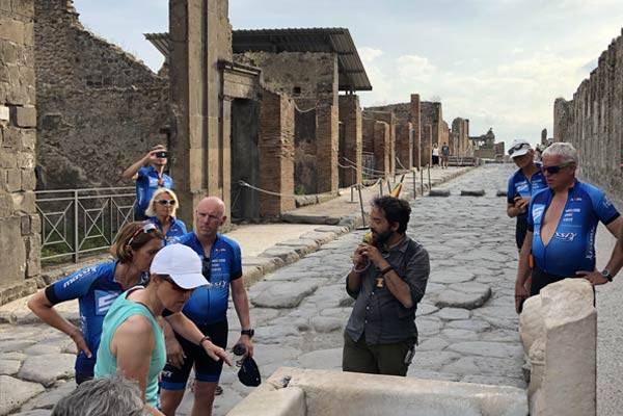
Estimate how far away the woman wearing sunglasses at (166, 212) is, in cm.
481.2
